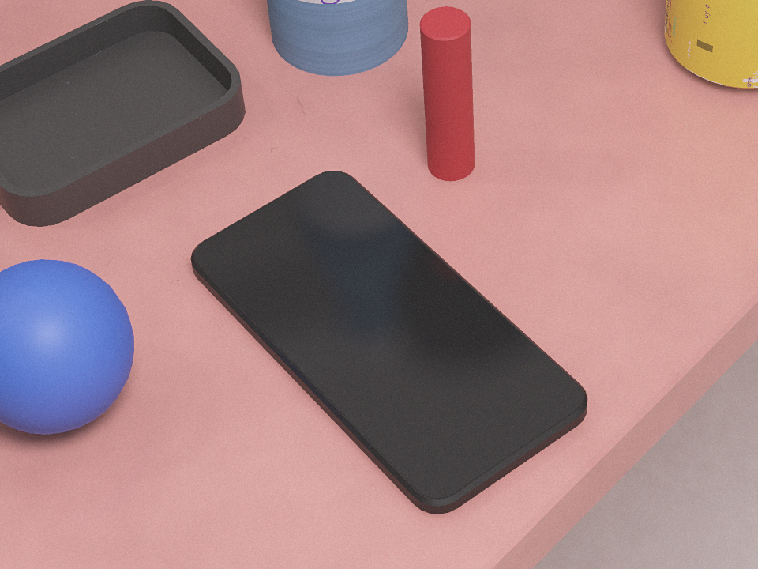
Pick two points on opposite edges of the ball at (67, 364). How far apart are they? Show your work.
Actual size ~ 5.9 cm
Edges: (67, 261), (67, 431)
Apparent size = 431 - 261 = 170 px
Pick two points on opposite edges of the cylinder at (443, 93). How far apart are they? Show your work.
Actual size ~ 1.9 cm
Edges: (424, 94), (472, 92)
Apparent size = sqrt((472 - 424)**2 + (94 - 92)**2) = 48 px
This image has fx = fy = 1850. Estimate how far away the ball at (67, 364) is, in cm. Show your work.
Distance = focal length * actual size / apparent size = 1850 * 5.9 / 170 = 64.2 cm
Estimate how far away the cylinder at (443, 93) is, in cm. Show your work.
Distance = focal length * actual size / apparent size = 1850 * 1.9 / 48 = 73.2 cm
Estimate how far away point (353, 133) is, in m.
0.77
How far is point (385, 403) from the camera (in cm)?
66.2
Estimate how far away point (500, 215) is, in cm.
73.0
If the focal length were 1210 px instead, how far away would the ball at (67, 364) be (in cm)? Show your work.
Distance = focal length * actual size / apparent size = 1210 * 5.9 / 170 = 42.0 cm
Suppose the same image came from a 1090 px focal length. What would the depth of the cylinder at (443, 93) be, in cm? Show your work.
Distance = focal length * actual size / apparent size = 1090 * 1.9 / 48 = 43.1 cm
